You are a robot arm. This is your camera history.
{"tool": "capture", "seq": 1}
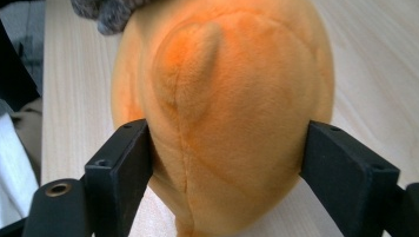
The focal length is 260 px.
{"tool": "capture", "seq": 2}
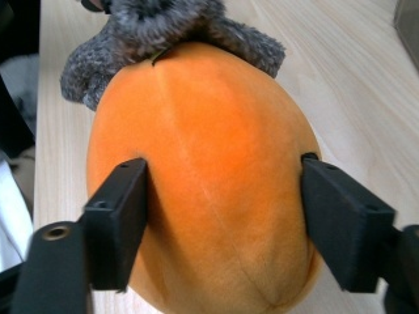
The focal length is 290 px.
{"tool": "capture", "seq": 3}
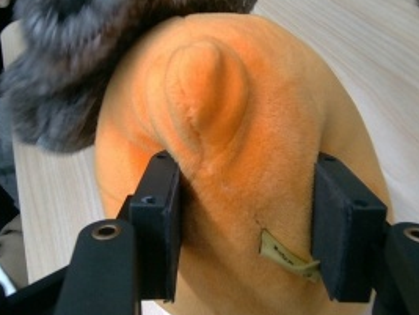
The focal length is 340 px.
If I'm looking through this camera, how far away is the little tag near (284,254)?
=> 88 millimetres
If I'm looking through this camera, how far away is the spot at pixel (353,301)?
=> 78 millimetres
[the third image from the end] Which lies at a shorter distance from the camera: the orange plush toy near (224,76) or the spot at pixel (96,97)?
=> the orange plush toy near (224,76)
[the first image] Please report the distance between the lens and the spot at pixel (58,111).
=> 208 millimetres
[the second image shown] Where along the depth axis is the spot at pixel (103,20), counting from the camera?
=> 367 millimetres
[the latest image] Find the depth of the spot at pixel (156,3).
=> 110 millimetres
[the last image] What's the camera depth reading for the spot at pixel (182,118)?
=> 81 millimetres
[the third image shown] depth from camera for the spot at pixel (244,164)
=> 86 millimetres
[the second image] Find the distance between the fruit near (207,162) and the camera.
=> 84 millimetres
